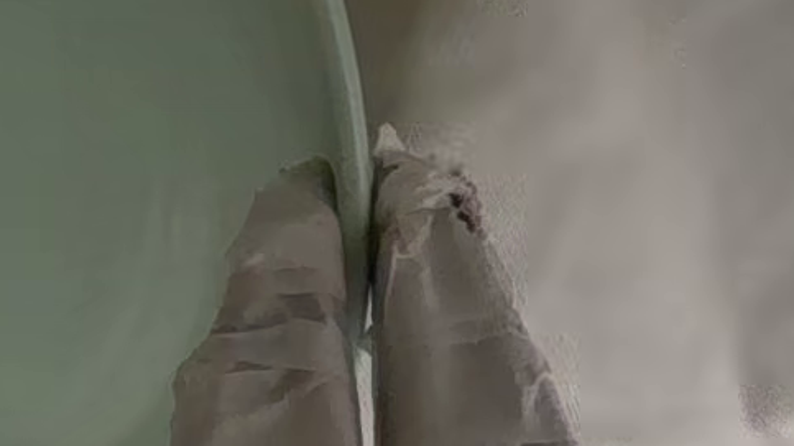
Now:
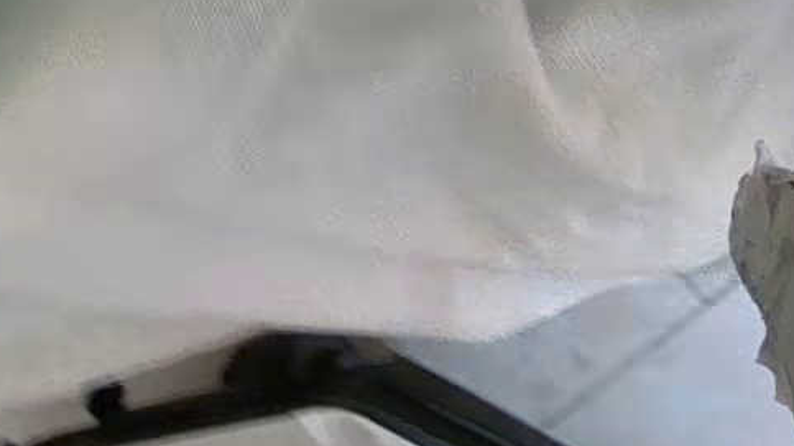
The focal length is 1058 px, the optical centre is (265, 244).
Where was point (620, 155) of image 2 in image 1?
out of view
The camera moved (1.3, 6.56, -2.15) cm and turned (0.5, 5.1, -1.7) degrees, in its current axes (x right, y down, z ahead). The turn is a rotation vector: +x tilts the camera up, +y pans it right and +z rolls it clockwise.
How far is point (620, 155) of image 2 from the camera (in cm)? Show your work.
Match in image 1: out of view, so can't triangulate
Estimated depth ≈ 20.5 cm
